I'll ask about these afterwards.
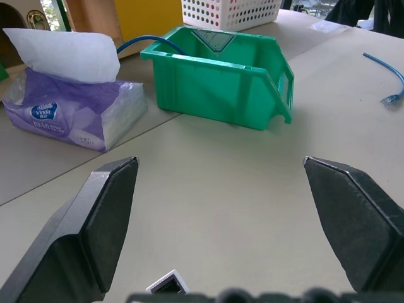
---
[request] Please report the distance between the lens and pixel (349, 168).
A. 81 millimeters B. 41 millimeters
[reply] A
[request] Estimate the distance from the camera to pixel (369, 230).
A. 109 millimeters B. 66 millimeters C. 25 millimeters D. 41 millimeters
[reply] B
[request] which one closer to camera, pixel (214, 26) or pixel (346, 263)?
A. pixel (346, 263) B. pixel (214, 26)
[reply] A
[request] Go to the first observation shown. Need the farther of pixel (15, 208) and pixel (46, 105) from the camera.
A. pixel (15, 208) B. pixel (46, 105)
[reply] B
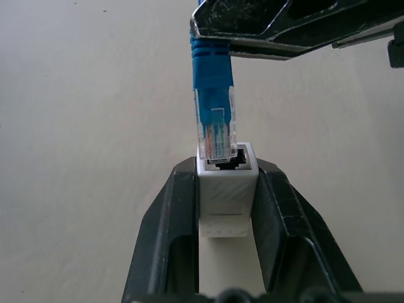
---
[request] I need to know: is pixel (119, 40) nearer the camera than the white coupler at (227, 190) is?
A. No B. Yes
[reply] A
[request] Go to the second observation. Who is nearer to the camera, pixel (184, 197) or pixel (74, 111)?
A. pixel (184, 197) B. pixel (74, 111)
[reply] A
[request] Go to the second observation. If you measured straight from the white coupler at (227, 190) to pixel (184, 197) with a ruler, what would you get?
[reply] 18 millimeters.
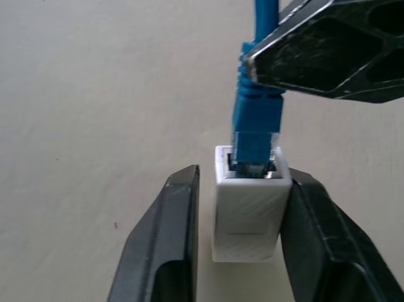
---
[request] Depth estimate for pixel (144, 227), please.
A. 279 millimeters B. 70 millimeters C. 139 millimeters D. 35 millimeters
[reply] B
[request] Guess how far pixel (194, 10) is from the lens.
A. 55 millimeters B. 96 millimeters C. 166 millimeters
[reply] C
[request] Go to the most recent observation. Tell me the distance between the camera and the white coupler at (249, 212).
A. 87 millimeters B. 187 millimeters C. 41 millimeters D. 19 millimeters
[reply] A
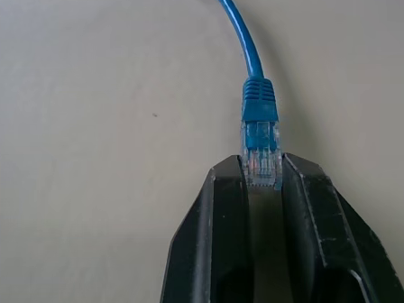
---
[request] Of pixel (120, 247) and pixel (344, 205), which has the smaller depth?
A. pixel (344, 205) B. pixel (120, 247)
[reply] A
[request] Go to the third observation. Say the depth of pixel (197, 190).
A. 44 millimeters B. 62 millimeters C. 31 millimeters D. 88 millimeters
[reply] D
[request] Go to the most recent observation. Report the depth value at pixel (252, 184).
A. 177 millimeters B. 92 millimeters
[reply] B
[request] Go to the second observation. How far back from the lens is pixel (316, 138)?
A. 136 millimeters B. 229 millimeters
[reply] A
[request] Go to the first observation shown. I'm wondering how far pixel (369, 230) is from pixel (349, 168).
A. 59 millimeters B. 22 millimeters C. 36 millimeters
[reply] B
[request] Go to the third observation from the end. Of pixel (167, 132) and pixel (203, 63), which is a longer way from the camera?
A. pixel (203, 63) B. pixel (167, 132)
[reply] B
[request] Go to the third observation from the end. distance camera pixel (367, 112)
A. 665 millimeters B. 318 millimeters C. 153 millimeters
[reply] C
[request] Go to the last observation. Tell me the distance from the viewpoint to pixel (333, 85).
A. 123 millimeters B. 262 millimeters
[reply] A
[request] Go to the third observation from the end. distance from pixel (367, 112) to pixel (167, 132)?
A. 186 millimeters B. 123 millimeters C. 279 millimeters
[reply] B
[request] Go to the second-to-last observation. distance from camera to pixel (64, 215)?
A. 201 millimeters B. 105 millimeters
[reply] B
